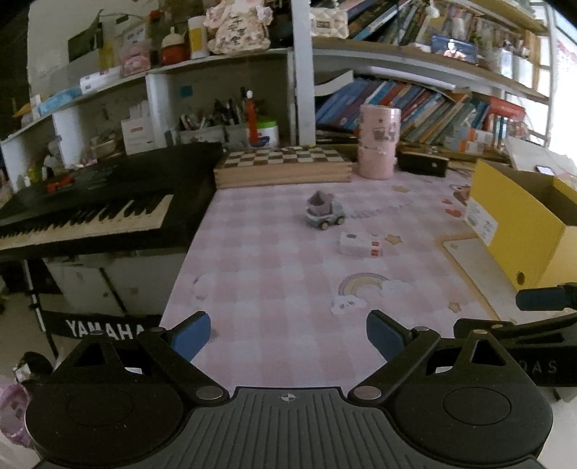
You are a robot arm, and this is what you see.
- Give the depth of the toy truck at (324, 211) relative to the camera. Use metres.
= 0.385
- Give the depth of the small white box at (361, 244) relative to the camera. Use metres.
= 0.338
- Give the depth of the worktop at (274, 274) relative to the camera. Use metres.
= 0.318
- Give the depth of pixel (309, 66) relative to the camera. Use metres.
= 0.524
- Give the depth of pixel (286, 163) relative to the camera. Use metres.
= 0.520
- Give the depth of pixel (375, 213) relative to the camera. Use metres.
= 0.433
